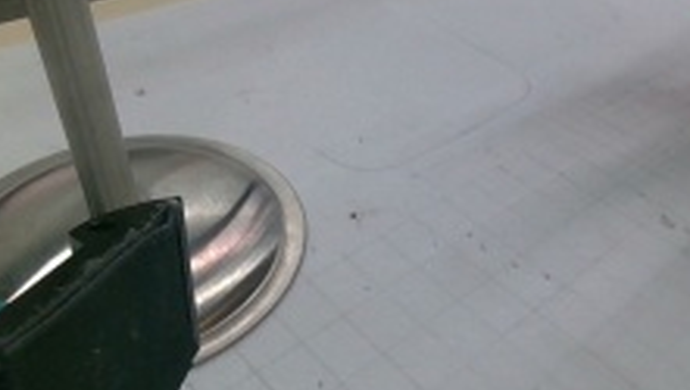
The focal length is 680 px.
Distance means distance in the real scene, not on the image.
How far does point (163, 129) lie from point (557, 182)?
0.203 meters

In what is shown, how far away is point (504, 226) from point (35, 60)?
0.957 feet

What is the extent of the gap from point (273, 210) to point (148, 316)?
22.3 centimetres

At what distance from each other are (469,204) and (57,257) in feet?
0.571

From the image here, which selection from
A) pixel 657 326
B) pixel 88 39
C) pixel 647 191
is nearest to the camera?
pixel 88 39

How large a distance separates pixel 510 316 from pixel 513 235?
0.158 ft

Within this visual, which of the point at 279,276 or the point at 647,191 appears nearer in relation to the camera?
the point at 279,276

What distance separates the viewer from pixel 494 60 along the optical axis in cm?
41.9

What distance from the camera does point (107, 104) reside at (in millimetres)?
247

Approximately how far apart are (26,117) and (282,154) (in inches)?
5.37

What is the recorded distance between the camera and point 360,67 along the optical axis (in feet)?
1.357

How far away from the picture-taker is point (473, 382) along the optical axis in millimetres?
236

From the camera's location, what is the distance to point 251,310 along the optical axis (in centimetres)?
26.1

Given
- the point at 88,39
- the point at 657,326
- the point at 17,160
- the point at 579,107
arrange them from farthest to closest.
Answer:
the point at 579,107, the point at 17,160, the point at 657,326, the point at 88,39

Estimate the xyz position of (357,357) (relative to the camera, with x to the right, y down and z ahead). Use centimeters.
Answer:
(0.5, 5.9, 24.6)

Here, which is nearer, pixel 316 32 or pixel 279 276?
pixel 279 276

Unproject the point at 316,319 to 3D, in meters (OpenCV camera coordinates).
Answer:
(-0.010, 0.047, 0.260)

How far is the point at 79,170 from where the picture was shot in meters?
0.258

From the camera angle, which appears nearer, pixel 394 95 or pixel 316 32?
pixel 394 95

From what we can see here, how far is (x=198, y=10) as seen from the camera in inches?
18.49

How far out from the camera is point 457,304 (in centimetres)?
26.5

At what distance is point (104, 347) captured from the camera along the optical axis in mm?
73

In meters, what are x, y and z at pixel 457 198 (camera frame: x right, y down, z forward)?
(0.054, 0.001, 0.317)
